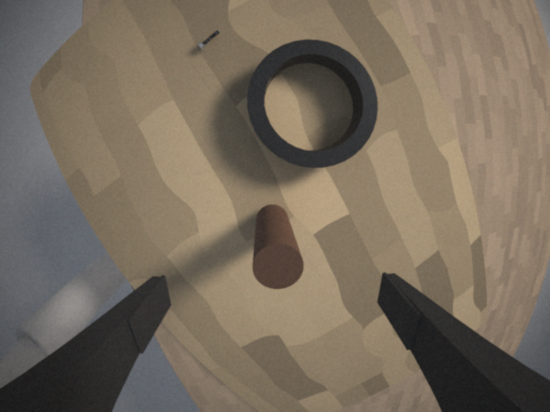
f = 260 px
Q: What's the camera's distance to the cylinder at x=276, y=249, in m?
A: Around 0.14m
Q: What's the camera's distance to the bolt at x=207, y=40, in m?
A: Around 0.18m
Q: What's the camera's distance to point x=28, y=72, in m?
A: Around 0.70m
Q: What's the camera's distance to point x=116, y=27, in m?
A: Around 0.17m
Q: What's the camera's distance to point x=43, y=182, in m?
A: Around 0.83m
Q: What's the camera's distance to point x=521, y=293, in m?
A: Around 0.28m
